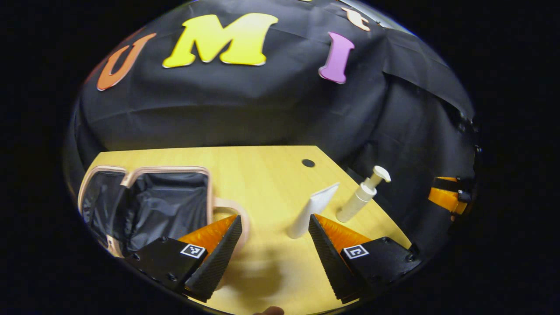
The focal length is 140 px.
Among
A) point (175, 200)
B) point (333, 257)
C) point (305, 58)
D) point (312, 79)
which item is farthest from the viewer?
point (312, 79)

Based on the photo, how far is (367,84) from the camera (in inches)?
18.34

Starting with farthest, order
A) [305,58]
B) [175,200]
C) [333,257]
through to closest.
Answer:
[305,58]
[175,200]
[333,257]

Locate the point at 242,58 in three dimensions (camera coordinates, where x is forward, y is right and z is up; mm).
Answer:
(308, -113, 351)

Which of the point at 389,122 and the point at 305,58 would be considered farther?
the point at 389,122

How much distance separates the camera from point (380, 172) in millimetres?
217

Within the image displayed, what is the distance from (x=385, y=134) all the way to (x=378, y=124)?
8.1 centimetres

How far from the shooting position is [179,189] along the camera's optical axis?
0.27 metres

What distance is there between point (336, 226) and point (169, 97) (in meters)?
0.53

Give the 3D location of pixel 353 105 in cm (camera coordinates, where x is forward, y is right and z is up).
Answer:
(52.2, 33.9, 28.0)

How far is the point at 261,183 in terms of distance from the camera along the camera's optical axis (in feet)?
1.25

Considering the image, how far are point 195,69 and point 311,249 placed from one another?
621 millimetres

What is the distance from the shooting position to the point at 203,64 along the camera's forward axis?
0.28m

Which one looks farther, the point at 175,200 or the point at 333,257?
the point at 175,200

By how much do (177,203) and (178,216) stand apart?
0.132 ft

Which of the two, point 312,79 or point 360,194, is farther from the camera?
point 312,79

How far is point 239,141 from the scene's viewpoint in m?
0.49

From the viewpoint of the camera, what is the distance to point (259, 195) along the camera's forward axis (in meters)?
0.34

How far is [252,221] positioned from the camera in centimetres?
27.1

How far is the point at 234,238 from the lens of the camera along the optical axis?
10.4 centimetres

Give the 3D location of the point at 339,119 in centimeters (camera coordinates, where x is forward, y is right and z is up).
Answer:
(54.9, 26.4, 19.9)

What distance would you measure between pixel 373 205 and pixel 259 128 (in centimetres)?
50.5

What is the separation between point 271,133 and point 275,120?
60mm
